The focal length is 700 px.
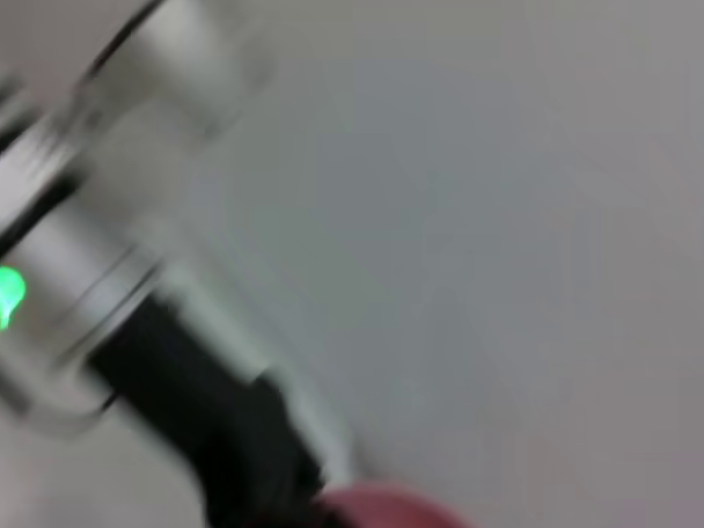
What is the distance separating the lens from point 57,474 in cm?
46.6

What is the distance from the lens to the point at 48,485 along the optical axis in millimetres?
457

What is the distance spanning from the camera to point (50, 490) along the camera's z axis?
454 mm

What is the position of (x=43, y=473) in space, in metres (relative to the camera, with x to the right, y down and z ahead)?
(-0.201, 0.137, 0.465)

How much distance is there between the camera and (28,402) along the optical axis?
51.4 centimetres

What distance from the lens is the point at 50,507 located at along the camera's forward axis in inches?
17.45

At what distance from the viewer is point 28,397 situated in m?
0.52

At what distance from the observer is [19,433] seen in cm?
48.8

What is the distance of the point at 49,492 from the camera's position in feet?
1.48

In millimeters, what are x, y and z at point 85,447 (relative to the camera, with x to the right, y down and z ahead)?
(-184, 127, 491)

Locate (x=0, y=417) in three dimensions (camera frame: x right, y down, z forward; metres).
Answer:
(-0.245, 0.107, 0.497)

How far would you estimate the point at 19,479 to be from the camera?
17.95 inches
